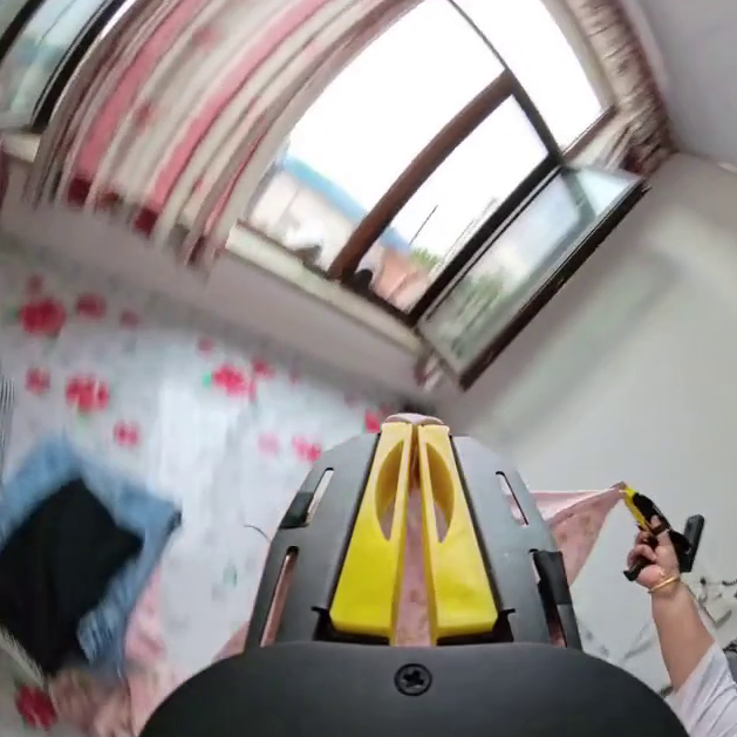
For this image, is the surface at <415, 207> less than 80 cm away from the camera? No
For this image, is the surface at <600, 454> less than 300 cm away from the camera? Yes
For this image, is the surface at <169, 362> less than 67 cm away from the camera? No
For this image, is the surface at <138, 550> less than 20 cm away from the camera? No
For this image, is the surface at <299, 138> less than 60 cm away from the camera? No
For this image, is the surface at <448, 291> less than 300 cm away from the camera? Yes
